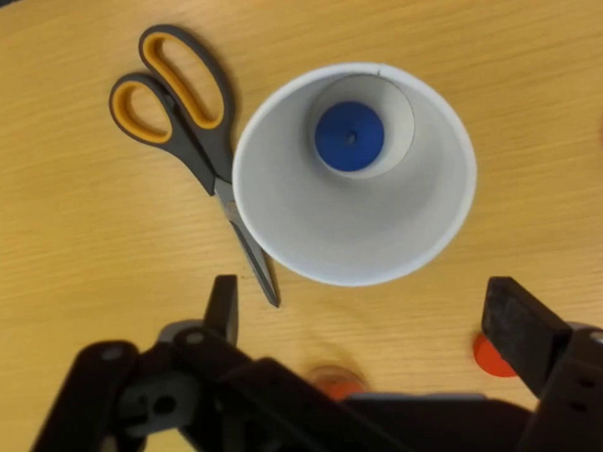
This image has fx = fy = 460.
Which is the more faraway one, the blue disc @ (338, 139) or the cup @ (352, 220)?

The blue disc.

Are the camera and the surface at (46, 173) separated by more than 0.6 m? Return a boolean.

False

